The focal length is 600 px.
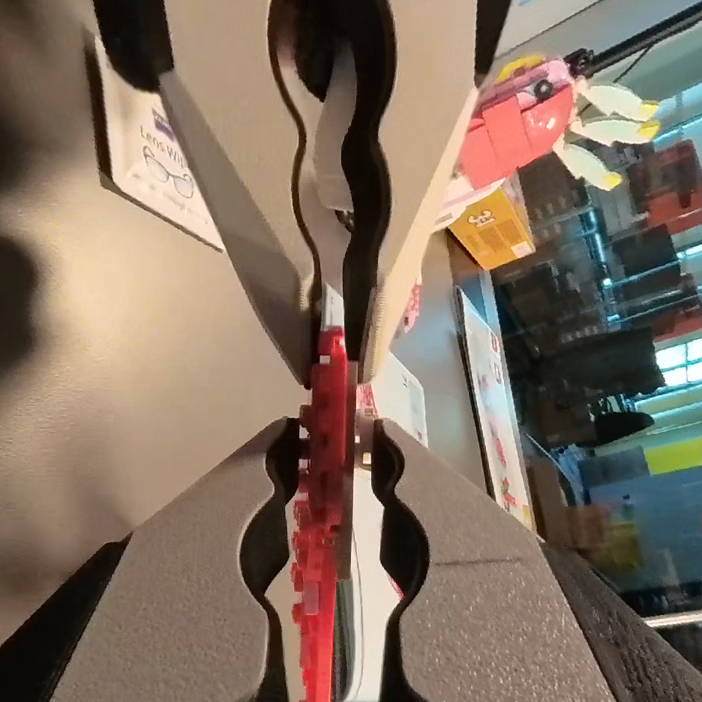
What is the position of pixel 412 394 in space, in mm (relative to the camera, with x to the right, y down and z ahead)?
(39, 34, 384)

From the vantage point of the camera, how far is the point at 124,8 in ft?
0.403

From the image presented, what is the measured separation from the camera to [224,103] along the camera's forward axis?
0.124m

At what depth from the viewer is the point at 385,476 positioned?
118 millimetres

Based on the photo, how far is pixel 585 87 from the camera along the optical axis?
32.4 centimetres

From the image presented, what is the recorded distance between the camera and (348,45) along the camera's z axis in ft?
0.506

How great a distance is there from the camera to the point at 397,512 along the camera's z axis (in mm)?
99

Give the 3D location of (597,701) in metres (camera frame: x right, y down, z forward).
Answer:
(0.029, 0.041, 0.063)

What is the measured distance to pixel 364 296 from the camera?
133 millimetres

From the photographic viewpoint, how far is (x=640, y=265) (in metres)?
4.664

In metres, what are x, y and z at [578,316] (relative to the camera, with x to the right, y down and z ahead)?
(1.730, -0.166, 4.796)

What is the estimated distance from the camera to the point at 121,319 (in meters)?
0.179
